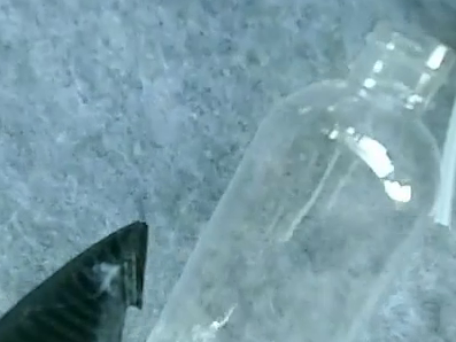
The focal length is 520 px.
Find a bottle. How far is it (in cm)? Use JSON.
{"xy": [318, 217], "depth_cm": 14.0}
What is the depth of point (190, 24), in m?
0.131
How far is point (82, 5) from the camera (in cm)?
13.1
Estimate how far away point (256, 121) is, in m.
0.135
